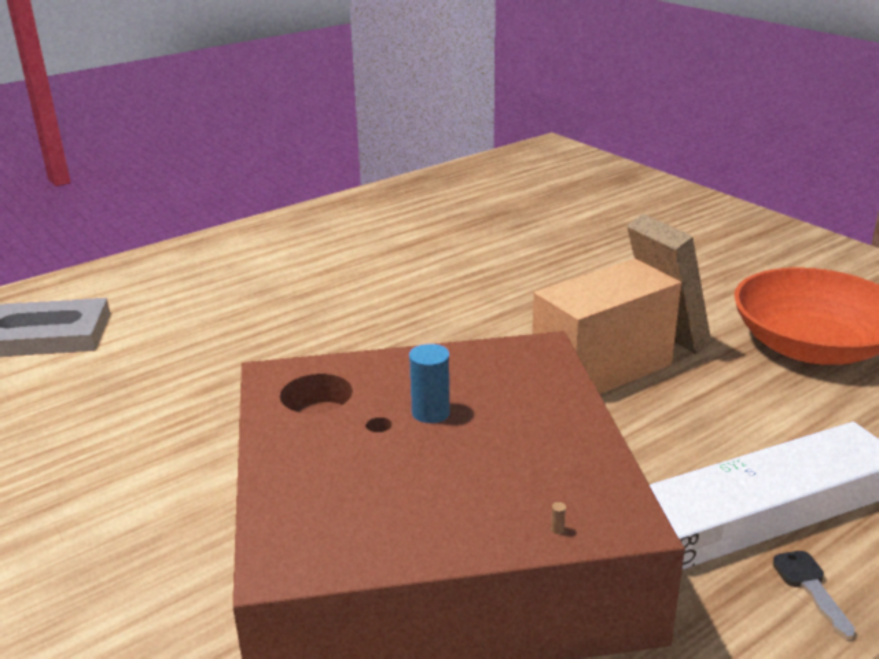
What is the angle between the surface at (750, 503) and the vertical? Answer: 89 degrees.
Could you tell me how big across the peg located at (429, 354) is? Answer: 2 cm.
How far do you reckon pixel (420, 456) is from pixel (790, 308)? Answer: 33 cm.
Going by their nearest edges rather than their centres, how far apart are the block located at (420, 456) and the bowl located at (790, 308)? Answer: 13 cm.
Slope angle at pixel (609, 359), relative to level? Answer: 90 degrees.
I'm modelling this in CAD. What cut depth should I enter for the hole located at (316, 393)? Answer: 2 cm.
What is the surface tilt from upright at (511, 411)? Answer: 90 degrees.
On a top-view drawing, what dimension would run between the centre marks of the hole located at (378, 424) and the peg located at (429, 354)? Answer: 3 cm.
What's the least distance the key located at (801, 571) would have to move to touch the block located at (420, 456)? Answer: 6 cm.
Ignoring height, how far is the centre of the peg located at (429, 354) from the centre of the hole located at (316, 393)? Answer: 6 cm.
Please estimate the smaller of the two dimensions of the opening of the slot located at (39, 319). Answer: 2 cm.
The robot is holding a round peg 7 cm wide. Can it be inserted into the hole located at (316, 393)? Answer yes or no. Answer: No.
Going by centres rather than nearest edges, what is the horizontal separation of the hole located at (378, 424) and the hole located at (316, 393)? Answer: 4 cm.
